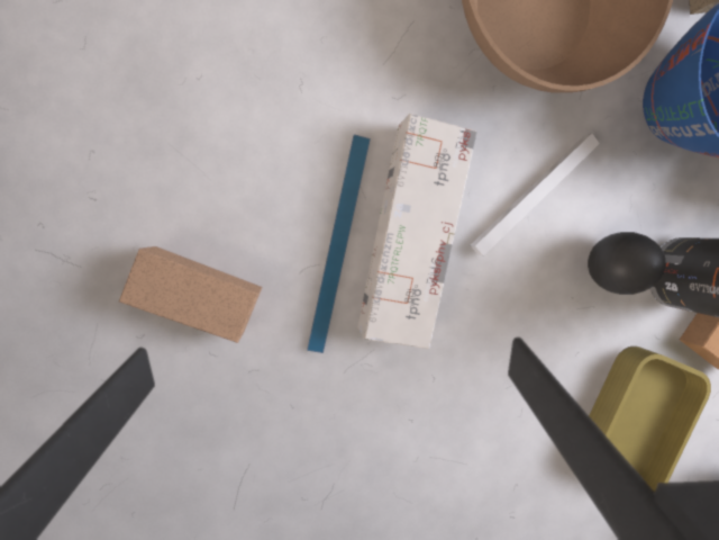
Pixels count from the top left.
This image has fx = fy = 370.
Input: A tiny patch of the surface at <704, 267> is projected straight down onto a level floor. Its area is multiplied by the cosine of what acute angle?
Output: Around 90 degrees.
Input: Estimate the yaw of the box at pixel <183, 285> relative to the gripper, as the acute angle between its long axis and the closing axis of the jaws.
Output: Around 24 degrees.
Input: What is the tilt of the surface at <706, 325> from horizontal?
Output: Around 90 degrees.
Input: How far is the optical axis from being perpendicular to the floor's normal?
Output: Around 79 degrees.
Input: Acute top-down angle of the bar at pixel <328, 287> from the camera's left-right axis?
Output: Around 77 degrees.
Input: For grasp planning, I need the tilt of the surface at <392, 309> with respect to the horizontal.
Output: Around 0 degrees.
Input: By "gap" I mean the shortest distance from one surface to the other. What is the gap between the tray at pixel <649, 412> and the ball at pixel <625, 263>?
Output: Around 0.052 m.
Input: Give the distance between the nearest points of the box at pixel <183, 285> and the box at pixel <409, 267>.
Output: Around 0.066 m.
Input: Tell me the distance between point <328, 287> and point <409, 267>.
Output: Around 0.055 m.
